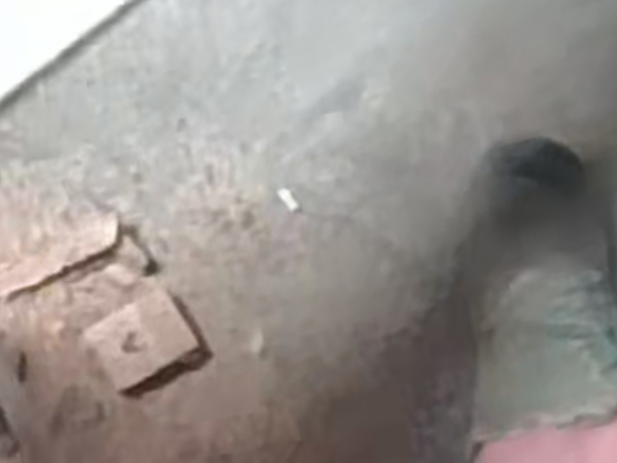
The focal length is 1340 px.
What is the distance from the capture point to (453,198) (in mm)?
898

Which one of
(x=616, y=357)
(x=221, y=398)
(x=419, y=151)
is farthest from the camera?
(x=419, y=151)

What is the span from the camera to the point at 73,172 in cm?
85.8

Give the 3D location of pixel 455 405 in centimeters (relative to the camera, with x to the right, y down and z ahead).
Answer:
(9.0, 10.8, 84.9)

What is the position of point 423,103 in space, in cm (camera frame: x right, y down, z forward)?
(7.7, -8.7, 91.8)

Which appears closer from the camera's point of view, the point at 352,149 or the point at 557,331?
the point at 557,331

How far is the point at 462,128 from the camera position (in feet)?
3.006

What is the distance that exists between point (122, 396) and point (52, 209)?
0.131 meters

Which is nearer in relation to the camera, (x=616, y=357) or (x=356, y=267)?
(x=616, y=357)

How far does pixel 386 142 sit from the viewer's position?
2.968 feet

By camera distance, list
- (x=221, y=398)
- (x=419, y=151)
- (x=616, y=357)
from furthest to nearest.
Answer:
1. (x=419, y=151)
2. (x=221, y=398)
3. (x=616, y=357)

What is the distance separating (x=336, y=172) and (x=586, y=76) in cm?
18.6

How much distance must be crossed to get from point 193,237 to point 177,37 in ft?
0.466

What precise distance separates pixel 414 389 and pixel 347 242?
10.4cm

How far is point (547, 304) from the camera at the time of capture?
78.3cm

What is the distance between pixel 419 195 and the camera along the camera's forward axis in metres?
0.896

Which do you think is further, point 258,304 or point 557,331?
point 258,304

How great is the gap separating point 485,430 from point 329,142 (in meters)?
0.222

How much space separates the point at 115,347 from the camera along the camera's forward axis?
79.7cm

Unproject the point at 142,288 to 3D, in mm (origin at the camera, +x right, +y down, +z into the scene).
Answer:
(-104, 36, 837)

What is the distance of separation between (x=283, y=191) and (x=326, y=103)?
2.74 inches

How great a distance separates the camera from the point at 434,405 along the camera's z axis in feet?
2.789

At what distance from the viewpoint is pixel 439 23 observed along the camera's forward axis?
93.7 centimetres
